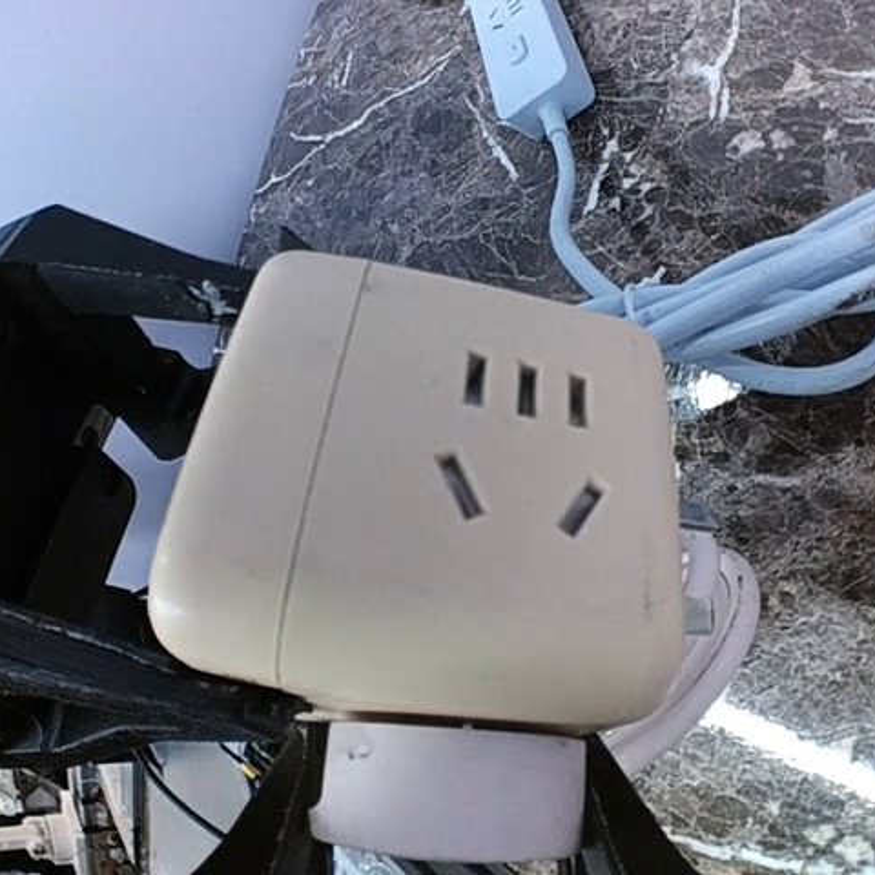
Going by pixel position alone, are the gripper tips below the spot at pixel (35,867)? no
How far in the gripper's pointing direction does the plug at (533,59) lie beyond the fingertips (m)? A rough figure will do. 0.25 m
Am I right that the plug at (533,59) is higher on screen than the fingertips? yes
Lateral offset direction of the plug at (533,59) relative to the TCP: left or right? right
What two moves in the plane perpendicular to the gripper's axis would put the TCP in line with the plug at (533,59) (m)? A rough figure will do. right by 0.03 m and up by 0.14 m
